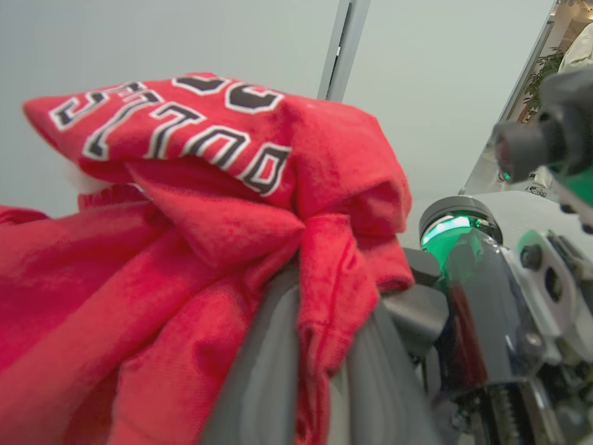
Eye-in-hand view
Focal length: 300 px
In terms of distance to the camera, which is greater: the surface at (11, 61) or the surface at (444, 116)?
surface at (444, 116)
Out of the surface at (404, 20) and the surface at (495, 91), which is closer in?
surface at (404, 20)
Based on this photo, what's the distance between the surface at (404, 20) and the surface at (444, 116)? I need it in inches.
16.3
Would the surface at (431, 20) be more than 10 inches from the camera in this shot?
yep
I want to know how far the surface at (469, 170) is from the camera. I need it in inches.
52.9
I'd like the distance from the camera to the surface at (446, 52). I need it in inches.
33.9
